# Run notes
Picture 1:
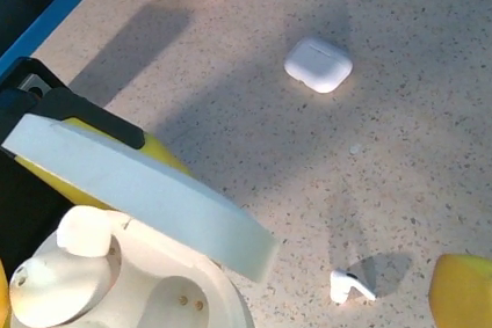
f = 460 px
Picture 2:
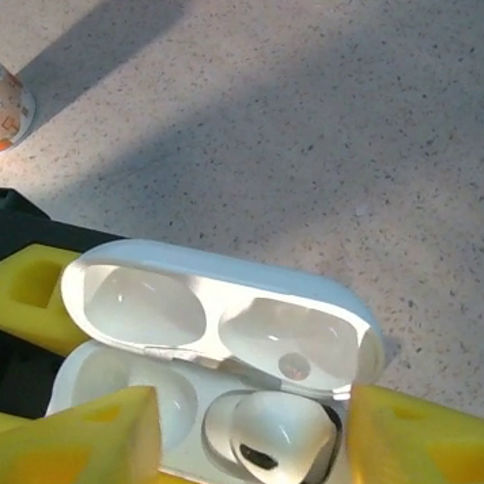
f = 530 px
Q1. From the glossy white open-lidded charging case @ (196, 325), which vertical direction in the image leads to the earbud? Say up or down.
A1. down

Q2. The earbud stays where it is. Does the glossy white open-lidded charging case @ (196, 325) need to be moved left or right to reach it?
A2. right

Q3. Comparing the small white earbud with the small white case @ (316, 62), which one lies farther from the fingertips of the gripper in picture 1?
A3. the small white case

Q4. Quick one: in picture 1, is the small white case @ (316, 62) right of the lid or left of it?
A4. right

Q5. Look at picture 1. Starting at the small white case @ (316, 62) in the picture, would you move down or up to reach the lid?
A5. down

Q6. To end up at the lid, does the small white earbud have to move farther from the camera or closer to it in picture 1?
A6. closer

